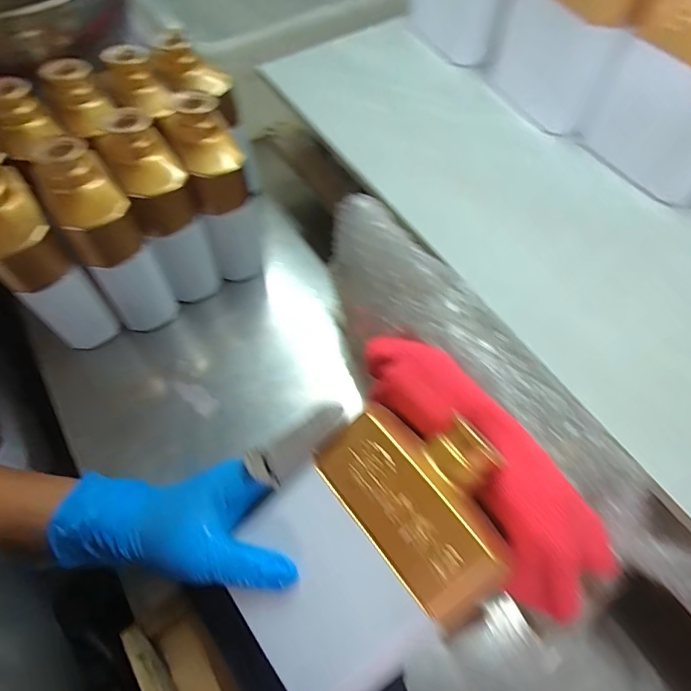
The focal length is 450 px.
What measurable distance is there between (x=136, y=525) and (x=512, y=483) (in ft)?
0.716

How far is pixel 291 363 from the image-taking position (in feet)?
1.444

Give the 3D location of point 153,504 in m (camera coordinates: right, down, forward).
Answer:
(-0.119, 0.098, 0.277)

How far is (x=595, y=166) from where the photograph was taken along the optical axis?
16.54 inches

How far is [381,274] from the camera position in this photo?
347mm

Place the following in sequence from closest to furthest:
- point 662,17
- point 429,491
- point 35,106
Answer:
1. point 429,491
2. point 662,17
3. point 35,106

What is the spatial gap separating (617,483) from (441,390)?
0.380 feet

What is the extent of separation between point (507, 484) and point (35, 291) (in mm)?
391

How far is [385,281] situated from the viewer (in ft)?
1.131

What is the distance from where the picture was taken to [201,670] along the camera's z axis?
29.6cm

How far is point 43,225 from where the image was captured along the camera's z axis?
0.345 m

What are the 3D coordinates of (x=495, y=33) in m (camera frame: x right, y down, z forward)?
(0.148, -0.309, 0.443)

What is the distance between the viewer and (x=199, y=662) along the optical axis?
298mm

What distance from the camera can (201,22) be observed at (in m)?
0.877

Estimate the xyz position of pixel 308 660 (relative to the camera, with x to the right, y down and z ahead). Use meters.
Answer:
(-0.019, 0.166, 0.236)

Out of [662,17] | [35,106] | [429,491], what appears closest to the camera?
[429,491]

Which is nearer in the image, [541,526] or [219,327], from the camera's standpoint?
[541,526]

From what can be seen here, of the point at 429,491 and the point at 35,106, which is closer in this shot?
the point at 429,491

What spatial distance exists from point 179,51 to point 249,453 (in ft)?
1.427

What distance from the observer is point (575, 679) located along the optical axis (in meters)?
0.306

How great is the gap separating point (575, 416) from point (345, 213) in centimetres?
23.1

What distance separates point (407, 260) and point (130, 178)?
0.801ft
